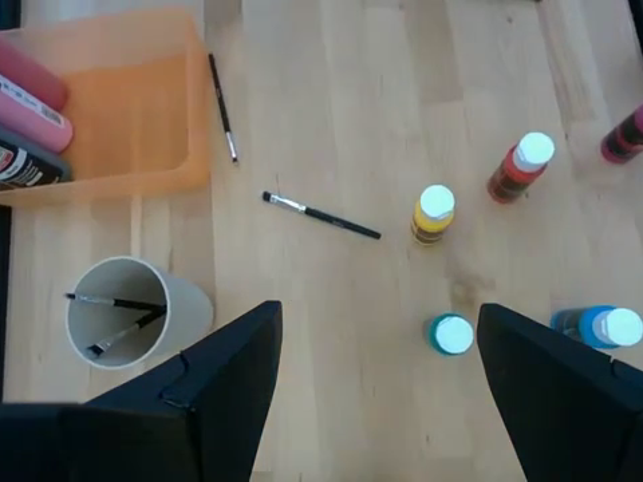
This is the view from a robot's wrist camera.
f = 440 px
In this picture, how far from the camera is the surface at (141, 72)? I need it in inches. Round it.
about 21in

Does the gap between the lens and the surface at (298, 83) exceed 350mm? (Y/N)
Y

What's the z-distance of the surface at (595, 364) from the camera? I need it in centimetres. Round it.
about 7cm

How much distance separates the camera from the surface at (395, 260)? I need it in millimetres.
about 434mm

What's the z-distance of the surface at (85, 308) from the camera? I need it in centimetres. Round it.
about 35cm

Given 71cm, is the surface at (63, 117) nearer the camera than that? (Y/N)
Y

